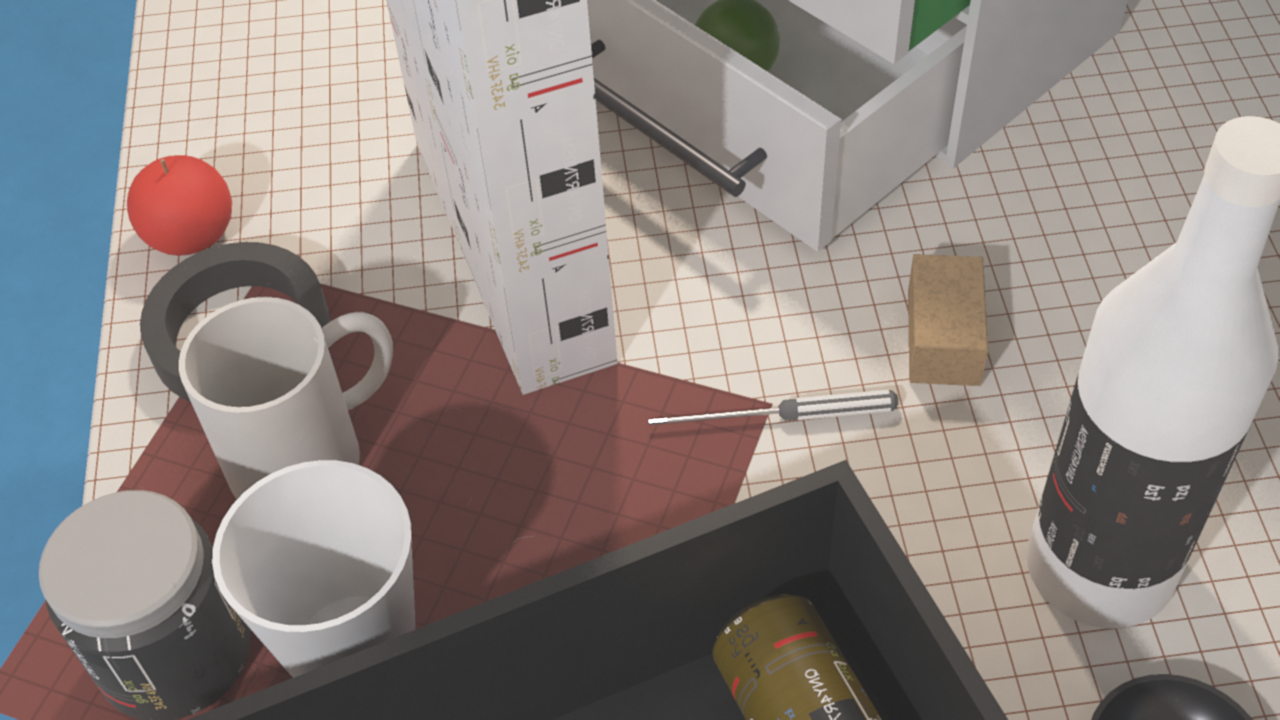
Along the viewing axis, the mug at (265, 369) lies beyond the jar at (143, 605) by 151 millimeters.
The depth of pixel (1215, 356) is 636 millimeters.
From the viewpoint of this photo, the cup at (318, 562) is 795 millimeters away.
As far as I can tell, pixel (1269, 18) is 1066 millimeters from the camera.
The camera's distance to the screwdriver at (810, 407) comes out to 872 millimeters.
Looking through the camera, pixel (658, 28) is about 929 millimeters away.
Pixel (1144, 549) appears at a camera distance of 735 millimeters.
